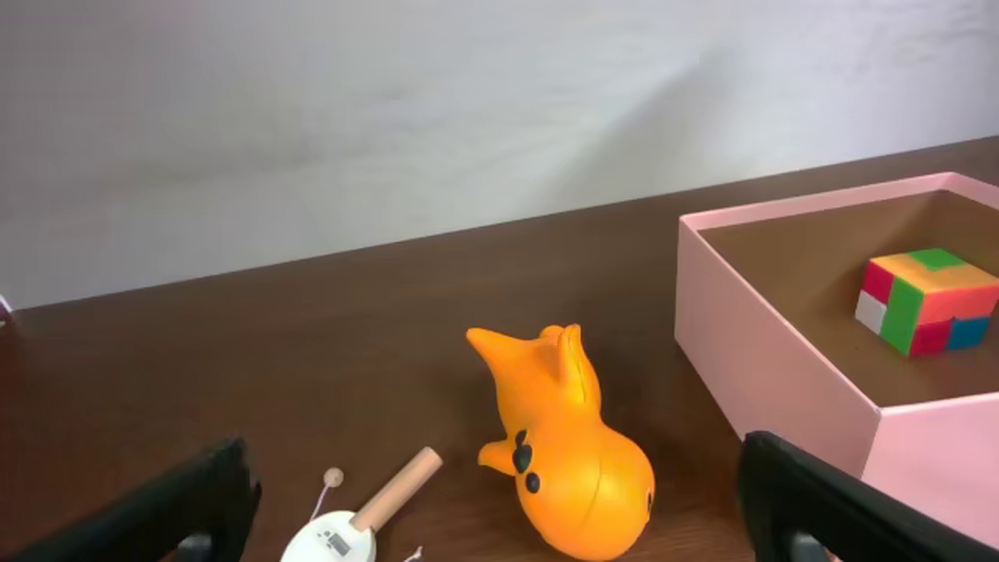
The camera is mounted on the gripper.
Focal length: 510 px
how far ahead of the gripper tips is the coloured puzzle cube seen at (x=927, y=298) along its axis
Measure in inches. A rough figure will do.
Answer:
8
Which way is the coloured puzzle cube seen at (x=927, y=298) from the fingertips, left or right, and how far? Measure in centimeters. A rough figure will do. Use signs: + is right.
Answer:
26
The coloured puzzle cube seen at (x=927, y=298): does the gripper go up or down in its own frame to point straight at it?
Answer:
down
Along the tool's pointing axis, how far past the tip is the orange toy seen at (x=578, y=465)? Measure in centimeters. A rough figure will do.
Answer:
9
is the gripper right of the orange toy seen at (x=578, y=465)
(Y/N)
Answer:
N
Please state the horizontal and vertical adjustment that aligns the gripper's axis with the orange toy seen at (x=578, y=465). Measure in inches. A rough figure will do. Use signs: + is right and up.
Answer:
(1, -4)
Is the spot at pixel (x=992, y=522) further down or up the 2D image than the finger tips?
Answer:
down
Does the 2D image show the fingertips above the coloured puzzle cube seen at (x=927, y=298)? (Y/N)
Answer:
N
